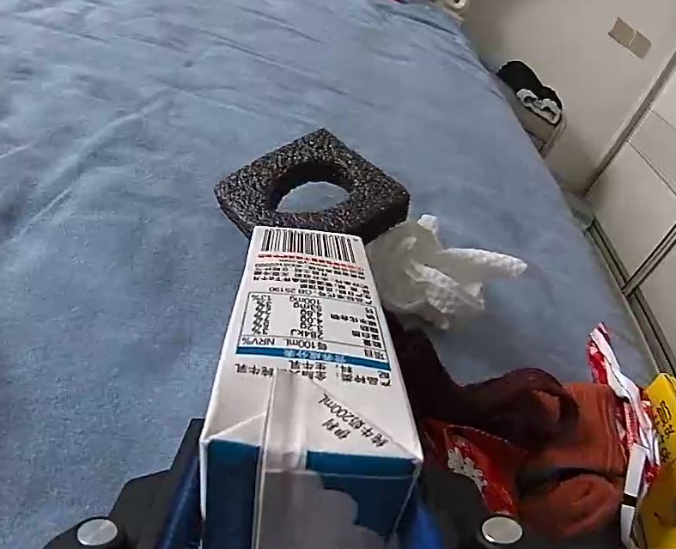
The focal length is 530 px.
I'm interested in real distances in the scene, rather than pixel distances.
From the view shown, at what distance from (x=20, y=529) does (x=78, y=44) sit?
1.237 ft

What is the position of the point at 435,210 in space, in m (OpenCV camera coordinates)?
(0.073, -0.048, 0.389)

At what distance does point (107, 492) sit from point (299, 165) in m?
0.175

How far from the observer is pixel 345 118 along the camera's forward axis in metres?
0.450

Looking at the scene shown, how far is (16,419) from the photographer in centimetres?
13.4

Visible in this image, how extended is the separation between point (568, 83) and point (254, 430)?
2.261 m

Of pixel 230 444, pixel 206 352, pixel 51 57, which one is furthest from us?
pixel 51 57

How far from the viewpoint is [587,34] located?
1817 mm

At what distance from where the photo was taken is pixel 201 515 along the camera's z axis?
0.287ft

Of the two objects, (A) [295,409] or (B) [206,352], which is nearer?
(A) [295,409]

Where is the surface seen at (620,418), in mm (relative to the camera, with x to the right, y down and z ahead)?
(126, 61, 203)

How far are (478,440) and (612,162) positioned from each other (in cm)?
225.0

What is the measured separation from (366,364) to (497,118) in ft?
2.412

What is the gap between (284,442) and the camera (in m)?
0.084

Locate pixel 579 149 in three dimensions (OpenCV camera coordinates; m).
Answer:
(1.064, -0.553, 2.114)

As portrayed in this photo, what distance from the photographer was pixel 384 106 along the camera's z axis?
20.76 inches

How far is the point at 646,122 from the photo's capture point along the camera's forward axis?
74.31 inches

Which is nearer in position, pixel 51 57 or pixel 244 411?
pixel 244 411

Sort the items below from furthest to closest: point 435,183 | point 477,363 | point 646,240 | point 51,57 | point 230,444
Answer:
point 646,240
point 435,183
point 51,57
point 477,363
point 230,444

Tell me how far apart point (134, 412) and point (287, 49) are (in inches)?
19.05

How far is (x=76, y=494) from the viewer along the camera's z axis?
126mm

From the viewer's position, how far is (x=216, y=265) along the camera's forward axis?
0.746ft

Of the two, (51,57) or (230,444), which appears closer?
(230,444)
